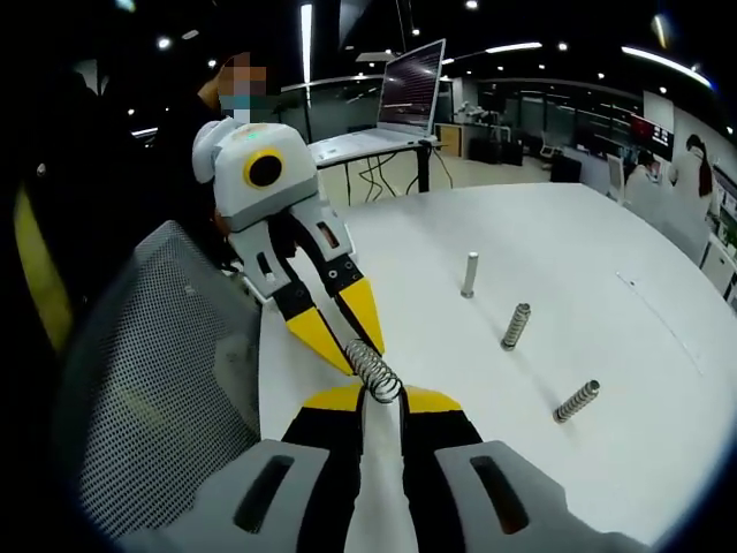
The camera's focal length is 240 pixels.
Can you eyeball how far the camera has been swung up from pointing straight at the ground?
~53 deg
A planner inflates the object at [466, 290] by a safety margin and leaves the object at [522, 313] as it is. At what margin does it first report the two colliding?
~7 centimeters
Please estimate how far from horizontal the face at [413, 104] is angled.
~77 deg
